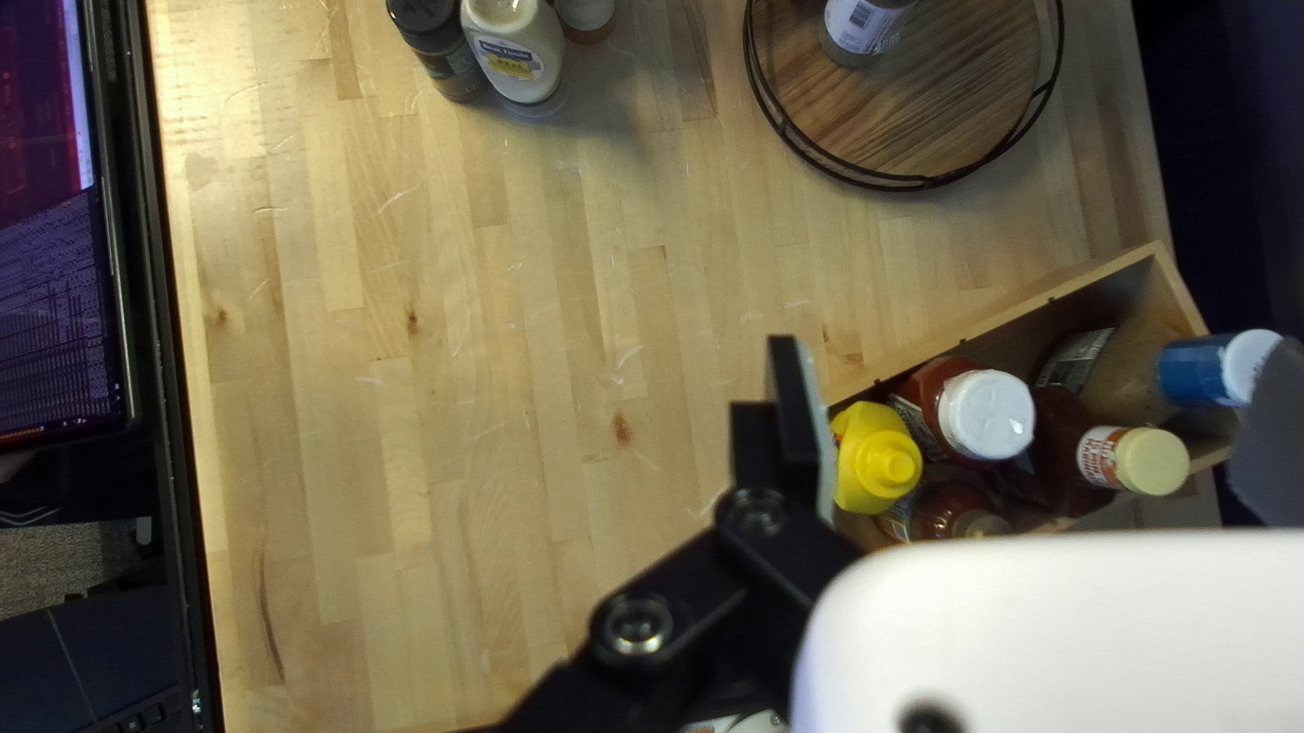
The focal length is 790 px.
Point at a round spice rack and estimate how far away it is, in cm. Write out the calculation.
Pixel: (902, 121)
Endpoints: (747, 75), (1057, 75)
Size in the image = 1057 - 747 = 310 px
Physical size ≈ 24.6 cm
Depth = focal length · physical size / size in the image = 790 · 24.6 / 310 = 62.7 cm
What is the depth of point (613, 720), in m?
0.092
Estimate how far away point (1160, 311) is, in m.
0.520
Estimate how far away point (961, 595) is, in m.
0.086
